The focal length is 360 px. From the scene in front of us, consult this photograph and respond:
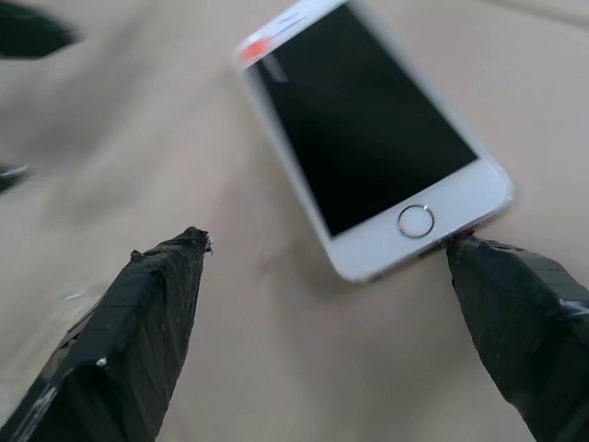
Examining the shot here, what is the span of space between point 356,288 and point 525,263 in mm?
44

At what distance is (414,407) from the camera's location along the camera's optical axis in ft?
0.27

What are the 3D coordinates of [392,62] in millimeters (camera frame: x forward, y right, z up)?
(115, 33, 51)

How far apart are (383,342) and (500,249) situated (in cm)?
3.7

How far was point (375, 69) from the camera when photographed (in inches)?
4.60

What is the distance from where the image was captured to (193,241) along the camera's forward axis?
0.10 metres

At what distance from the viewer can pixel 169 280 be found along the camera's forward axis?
7.4cm

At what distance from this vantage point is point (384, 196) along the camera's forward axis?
103mm

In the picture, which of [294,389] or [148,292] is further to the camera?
[294,389]

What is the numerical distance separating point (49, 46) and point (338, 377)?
180 millimetres

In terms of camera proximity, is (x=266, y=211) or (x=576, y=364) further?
(x=266, y=211)

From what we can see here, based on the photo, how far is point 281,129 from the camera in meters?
0.12

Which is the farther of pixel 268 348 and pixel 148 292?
pixel 268 348

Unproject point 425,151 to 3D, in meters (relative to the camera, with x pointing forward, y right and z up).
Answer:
(0.102, 0.038, 0.020)

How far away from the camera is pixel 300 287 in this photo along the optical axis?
10.9 centimetres

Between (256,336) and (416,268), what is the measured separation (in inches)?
1.96

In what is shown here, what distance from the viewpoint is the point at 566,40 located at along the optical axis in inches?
3.92
